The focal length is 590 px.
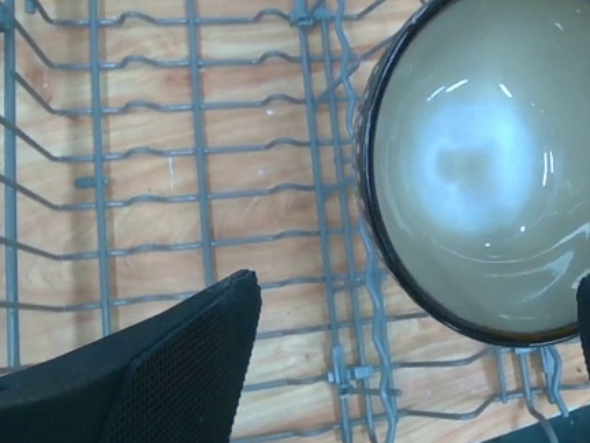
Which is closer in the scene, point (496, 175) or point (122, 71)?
point (496, 175)

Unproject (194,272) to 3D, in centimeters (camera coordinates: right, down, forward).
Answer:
(-5.7, 3.1, 37.3)

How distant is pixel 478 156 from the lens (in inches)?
8.11

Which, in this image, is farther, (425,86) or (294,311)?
(294,311)

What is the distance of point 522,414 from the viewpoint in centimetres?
35.7

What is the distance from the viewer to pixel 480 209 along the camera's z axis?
0.205m

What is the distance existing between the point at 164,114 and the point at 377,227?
26.4cm

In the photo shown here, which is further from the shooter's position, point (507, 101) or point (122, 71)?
point (122, 71)

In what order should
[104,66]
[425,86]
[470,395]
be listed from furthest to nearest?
1. [104,66]
2. [470,395]
3. [425,86]

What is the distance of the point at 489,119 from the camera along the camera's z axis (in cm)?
20.3

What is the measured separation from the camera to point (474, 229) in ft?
0.666

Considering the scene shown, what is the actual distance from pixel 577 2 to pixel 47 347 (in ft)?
1.081

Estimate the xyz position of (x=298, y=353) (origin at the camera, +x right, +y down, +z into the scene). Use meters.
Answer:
(0.004, 0.080, 0.364)

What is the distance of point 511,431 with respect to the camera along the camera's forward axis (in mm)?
357

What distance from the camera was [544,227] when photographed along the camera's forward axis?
19.9 centimetres

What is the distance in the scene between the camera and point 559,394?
0.351 metres

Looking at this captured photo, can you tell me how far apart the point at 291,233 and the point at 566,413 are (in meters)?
0.210

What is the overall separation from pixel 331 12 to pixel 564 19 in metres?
0.242

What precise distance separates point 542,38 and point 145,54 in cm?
28.2

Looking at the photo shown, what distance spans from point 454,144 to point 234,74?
22.2cm

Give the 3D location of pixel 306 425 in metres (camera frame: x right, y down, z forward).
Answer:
(0.008, 0.121, 0.357)

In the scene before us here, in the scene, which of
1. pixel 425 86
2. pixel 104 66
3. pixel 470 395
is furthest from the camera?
pixel 104 66

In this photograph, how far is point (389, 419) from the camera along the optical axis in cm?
35.3
